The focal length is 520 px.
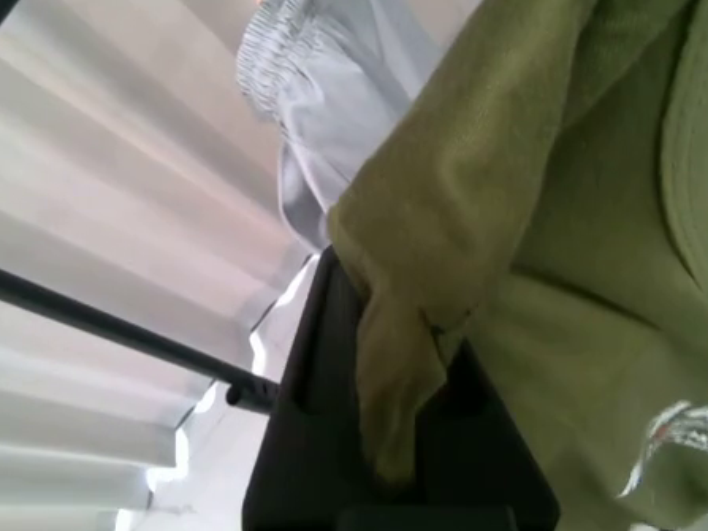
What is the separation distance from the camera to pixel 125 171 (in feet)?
3.64

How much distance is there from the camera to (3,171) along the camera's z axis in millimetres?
962

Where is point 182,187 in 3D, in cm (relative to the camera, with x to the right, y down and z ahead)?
(-41.2, -18.7, 121.5)

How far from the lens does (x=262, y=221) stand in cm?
141.0

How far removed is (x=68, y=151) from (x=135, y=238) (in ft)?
0.85

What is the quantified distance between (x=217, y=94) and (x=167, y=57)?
139 millimetres

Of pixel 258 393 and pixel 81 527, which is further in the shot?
pixel 81 527

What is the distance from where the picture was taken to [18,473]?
122.5cm

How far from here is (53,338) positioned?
117.0cm

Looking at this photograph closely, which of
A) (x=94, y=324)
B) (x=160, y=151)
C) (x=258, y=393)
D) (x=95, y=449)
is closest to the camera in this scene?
(x=94, y=324)

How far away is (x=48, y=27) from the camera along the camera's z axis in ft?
2.93

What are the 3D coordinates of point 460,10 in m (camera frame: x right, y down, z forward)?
(0.299, -0.721, 1.468)

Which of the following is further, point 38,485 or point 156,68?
point 38,485

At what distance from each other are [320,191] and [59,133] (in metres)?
0.91

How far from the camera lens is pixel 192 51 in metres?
1.07

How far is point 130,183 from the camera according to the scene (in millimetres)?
1130

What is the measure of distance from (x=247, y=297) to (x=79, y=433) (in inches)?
22.96

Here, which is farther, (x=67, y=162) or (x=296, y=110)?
(x=67, y=162)

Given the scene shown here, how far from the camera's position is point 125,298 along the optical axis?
4.058ft

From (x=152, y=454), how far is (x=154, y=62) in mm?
1112

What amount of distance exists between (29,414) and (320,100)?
1.29m

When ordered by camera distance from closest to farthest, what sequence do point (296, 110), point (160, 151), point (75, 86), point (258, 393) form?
point (296, 110) < point (258, 393) < point (75, 86) < point (160, 151)

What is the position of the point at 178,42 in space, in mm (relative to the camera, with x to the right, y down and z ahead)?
(-366, -465, 1046)
